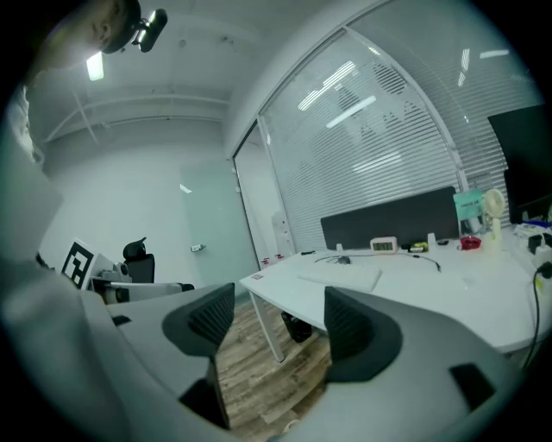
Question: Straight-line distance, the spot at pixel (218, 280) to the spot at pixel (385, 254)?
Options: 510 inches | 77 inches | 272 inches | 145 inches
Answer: 77 inches

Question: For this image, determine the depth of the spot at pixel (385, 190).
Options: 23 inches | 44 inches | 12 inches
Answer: 23 inches

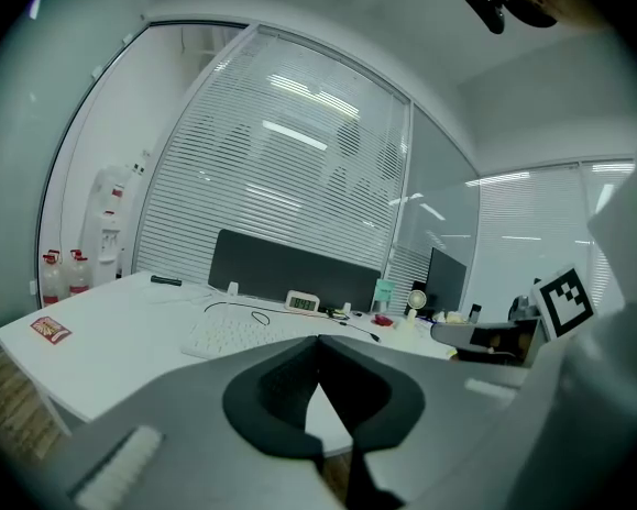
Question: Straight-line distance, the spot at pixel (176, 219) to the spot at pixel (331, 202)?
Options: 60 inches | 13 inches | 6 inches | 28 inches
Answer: 28 inches

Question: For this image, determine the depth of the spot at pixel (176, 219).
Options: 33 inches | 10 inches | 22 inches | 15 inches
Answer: 22 inches

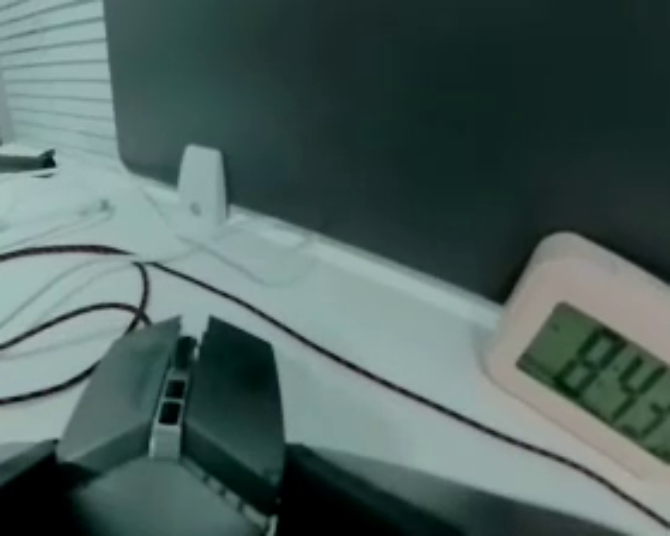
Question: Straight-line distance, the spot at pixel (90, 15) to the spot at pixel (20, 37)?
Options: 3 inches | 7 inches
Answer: 7 inches

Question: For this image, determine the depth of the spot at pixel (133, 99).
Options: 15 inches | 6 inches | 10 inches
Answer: 10 inches

